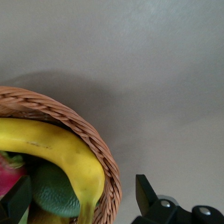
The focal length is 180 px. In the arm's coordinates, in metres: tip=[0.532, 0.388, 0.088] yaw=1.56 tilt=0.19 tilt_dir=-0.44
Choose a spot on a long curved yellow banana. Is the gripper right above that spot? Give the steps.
Long curved yellow banana: at (46, 146)
Going straight down, the gripper lands at: (84, 175)
Error right in the image ≈ -0.038 m
Error up in the image ≈ 0.023 m
Image right, in the arm's axes = (cos(yaw), sin(yaw)) = (cos(1.56), sin(1.56)) = (0.011, 1.000)
Image up, in the arm's axes = (-sin(yaw), cos(yaw)) = (-1.000, 0.011)
Move = error right * image right + error up * image up = -0.038 * (0.011, 1.000) + 0.023 * (-1.000, 0.011) = (-0.023, -0.038) m
Goal = tip + move = (0.532, 0.388) + (-0.023, -0.038) = (0.509, 0.350) m
Distance to move = sqrt((-0.023)^2 + (-0.038)^2) = 0.044 m
Lined up (within 0.02 m)? 0.044 >= 0.02, so no
